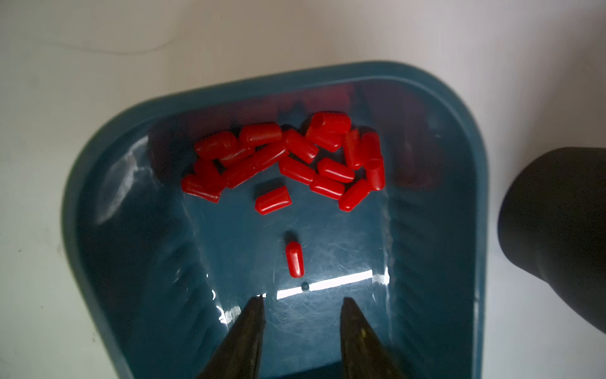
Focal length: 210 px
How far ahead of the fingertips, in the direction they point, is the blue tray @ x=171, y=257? 3.2 centimetres.
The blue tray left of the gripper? Yes.
